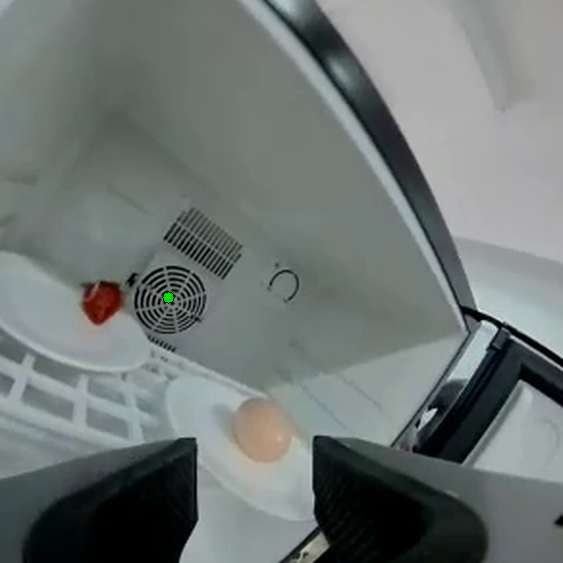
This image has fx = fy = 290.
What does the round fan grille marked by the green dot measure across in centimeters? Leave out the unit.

8

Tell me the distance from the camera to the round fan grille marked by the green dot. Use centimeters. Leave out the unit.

31

